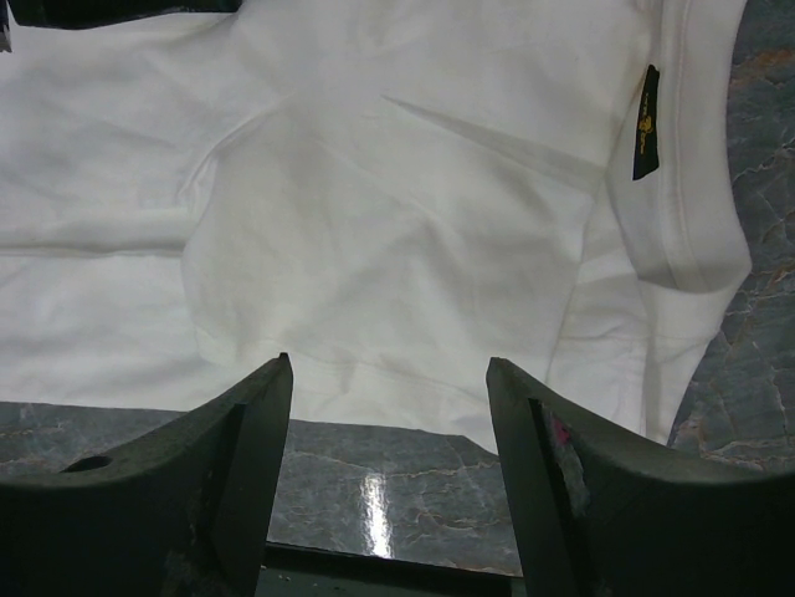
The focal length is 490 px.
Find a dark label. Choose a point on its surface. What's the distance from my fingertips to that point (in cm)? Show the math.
Where the fingertips would meet: pixel (388, 367), depth ≈ 14.9 cm
Dark label: pixel (646, 124), depth ≈ 19.5 cm
Ahead = object depth - fingertip depth = 19.5 - 14.9 = 4.6 cm
Right of the fingertips ≈ 10.4 cm
Down from the fingertips ≈ -9.1 cm
Total distance = √(ahead² + right² + down²) = √(4.6² + 10.4² + (-9.1)²) = 14.6 cm
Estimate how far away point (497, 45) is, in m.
0.20
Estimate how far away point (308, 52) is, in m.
0.21
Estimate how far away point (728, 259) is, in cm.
21.0
